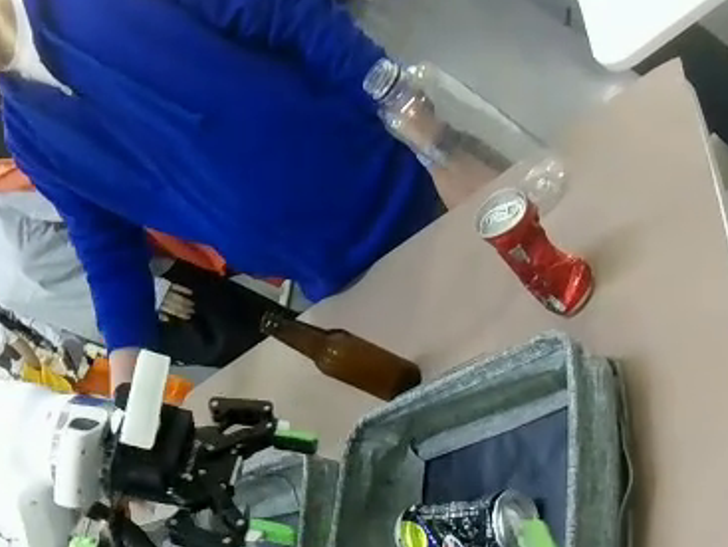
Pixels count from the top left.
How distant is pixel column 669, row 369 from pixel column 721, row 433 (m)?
Roughly 0.076 m in a straight line.
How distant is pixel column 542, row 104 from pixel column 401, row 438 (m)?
Roughly 1.815 m in a straight line.
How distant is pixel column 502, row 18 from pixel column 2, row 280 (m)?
Roughly 2.131 m in a straight line.
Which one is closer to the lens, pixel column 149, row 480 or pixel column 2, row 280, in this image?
Pixel column 149, row 480 is nearer.
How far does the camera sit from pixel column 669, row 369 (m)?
Depth: 0.521 m.
